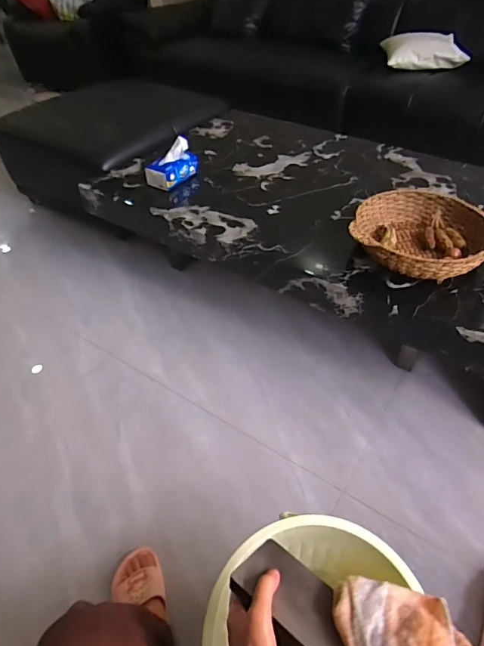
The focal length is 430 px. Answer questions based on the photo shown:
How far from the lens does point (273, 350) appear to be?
1361 millimetres

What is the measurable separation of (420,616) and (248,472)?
2.066 feet

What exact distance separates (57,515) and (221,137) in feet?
4.82

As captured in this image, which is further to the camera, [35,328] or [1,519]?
[35,328]

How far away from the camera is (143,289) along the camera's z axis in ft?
5.34

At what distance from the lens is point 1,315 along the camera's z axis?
5.002ft

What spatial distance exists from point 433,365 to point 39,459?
1119 millimetres

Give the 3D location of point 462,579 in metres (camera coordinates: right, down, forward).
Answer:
(0.456, 0.527, 0.884)

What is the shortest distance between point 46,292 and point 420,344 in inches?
51.53

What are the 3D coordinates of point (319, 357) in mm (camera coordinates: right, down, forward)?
(242, 104, 1332)

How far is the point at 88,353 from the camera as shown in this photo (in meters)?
1.36

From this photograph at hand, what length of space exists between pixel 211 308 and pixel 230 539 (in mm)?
760

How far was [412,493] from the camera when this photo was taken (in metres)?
1.04

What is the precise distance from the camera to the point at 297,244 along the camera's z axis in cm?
120.1

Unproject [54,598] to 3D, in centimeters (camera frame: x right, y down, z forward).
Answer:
(-37.5, 55.1, 89.8)

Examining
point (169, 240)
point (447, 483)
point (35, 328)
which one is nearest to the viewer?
point (447, 483)

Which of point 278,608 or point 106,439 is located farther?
point 106,439

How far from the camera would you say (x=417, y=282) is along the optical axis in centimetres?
104.4

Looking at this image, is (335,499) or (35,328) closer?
(335,499)

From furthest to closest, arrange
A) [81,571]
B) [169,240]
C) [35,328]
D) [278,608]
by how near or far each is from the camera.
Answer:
[35,328] > [169,240] > [81,571] > [278,608]

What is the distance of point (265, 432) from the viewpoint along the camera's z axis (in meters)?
1.17

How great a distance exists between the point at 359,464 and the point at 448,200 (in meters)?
0.77

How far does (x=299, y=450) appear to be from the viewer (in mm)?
1127
